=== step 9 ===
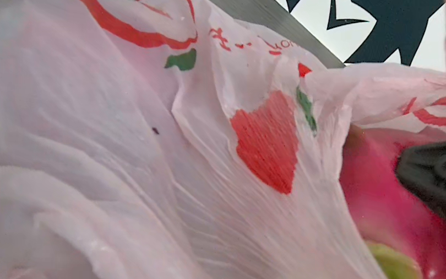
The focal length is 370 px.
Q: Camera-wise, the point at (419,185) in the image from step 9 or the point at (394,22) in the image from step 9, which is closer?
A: The point at (419,185) in the image from step 9.
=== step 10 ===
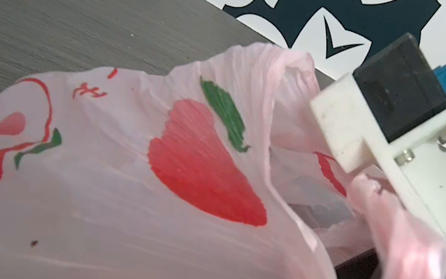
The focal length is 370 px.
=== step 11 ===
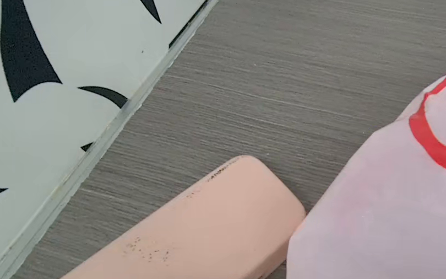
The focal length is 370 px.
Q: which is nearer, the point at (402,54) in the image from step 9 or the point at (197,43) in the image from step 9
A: The point at (197,43) in the image from step 9.
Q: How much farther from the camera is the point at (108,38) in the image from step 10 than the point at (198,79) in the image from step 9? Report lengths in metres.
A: 0.235 metres.
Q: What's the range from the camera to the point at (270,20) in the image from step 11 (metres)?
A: 0.404 metres.
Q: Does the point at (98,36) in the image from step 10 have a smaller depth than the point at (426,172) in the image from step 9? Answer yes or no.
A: No.
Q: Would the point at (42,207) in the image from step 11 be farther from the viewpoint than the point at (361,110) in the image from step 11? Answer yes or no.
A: Yes.
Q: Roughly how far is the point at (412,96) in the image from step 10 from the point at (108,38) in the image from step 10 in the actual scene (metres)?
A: 0.339 metres.
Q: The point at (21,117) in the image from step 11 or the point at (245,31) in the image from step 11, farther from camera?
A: The point at (245,31) in the image from step 11.
